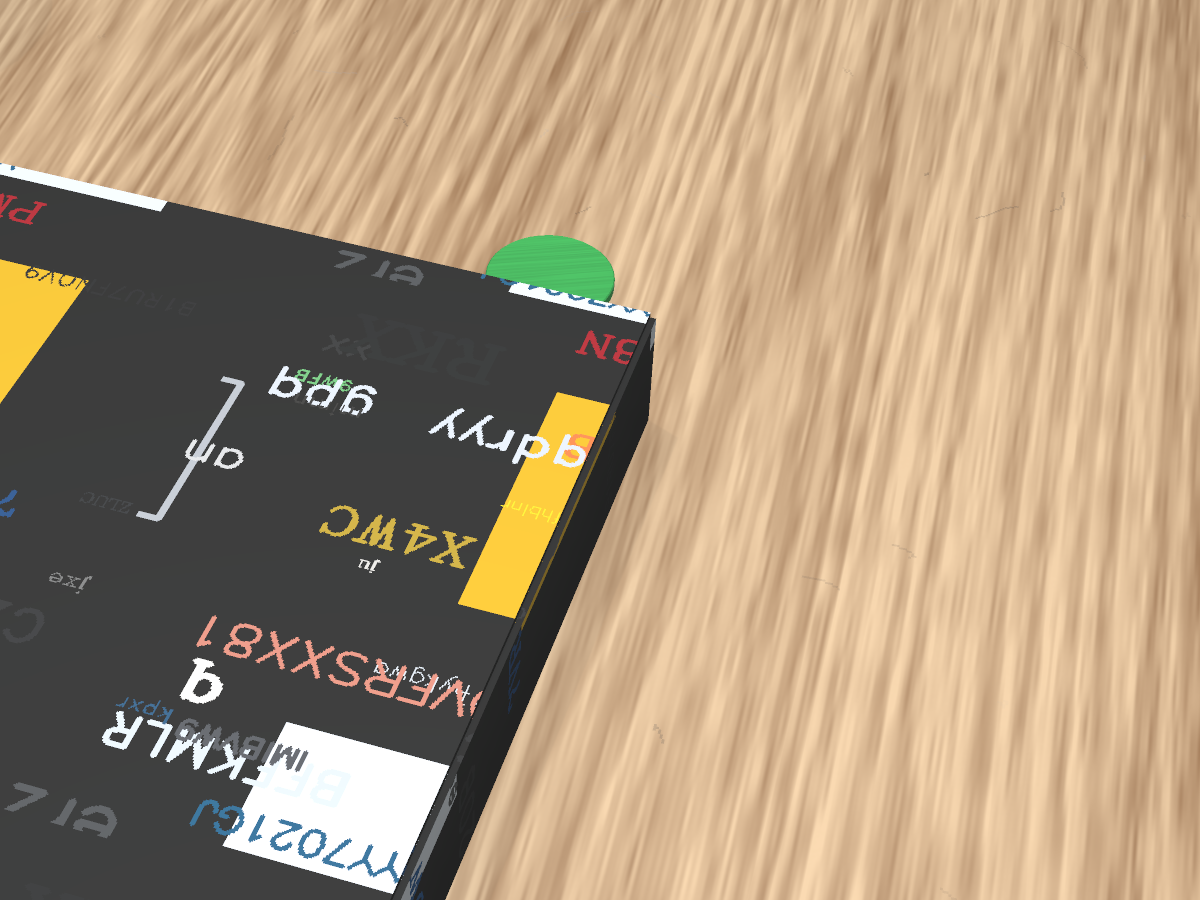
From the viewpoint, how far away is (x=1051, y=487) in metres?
0.381

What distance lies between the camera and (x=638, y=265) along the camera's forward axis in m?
0.417

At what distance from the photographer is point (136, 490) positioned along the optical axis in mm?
340

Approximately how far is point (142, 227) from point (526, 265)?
2.70 inches

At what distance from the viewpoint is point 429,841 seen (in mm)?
301

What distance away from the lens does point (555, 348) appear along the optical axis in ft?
1.199

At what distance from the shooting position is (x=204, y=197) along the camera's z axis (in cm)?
42.5

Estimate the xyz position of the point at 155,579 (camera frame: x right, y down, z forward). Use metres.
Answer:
(-0.062, 0.018, 0.328)

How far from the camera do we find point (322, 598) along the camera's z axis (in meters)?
0.326

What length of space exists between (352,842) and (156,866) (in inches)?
0.96

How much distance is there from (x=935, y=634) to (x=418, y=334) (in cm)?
9.2

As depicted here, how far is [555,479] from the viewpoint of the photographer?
1.132ft

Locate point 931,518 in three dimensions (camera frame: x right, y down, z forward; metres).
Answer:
(0.053, 0.011, 0.375)

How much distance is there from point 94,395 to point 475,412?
57 millimetres

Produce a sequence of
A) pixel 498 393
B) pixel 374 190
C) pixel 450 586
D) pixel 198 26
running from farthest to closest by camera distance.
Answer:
pixel 198 26
pixel 374 190
pixel 498 393
pixel 450 586

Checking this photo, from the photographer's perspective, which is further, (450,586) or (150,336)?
(150,336)

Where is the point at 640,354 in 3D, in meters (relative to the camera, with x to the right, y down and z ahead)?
(0.006, -0.015, 0.367)

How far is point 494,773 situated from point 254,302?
0.088 meters

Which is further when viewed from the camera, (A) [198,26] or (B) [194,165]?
(A) [198,26]

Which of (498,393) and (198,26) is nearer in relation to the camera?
(498,393)

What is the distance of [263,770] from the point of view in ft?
1.000

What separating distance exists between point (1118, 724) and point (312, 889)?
0.125 meters

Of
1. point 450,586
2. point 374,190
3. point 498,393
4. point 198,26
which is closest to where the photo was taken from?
point 450,586
